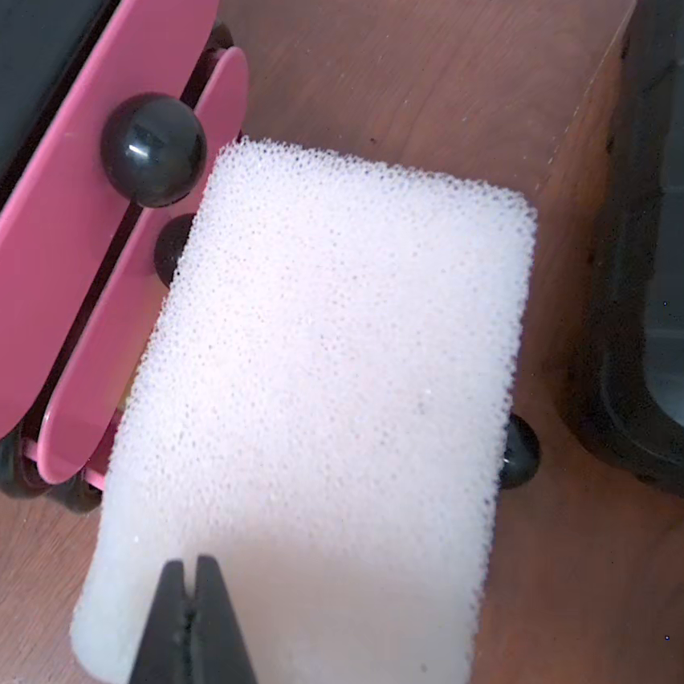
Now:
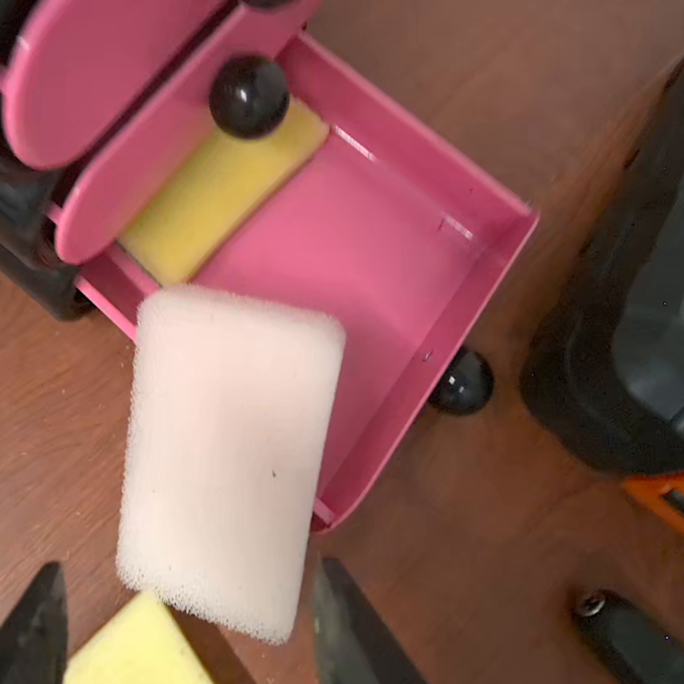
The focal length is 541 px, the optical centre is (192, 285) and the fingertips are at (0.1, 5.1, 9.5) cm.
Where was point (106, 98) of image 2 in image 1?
[40, 344]
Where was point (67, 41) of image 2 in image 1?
out of view
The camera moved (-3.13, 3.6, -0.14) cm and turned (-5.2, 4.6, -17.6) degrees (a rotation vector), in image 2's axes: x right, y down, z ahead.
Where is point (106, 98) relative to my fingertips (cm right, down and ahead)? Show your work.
Same point in image 1: (40, 344)
Lens distortion: small, but non-square pixels can throw off triangulation
Estimated depth ~ 15.1 cm
Right of the camera ~ -2.4 cm
Down from the camera ~ -4.9 cm
Offset = (right, down, depth) - fingertips = (-2.4, -4.9, 15.1) - (0.1, 5.1, 9.5) = (-2.5, -10.0, 5.6) cm
Between the fingers? no
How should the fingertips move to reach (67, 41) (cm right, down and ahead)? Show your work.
Same point in image 1: out of view, so can't triangulate
Estimated depth ~ 12.7 cm
Right of the camera ~ -2.9 cm
Down from the camera ~ -5.3 cm
Offset = (right, down, depth) - fingertips = (-2.9, -5.3, 12.7) - (0.1, 5.1, 9.5) = (-3.0, -10.4, 3.2) cm
Between the fingers? no
